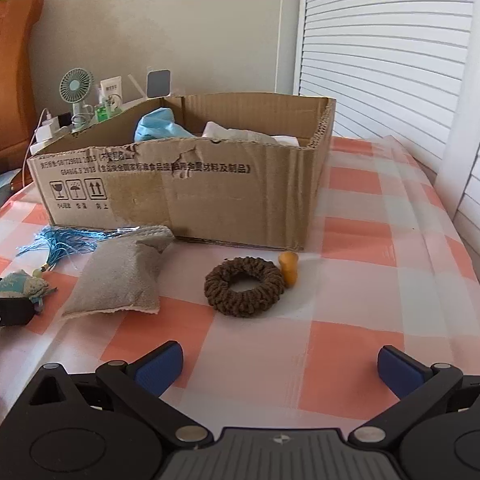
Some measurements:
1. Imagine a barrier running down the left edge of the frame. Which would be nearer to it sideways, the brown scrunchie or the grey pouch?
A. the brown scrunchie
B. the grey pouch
B.
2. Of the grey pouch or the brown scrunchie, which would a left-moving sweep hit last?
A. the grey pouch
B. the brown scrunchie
A.
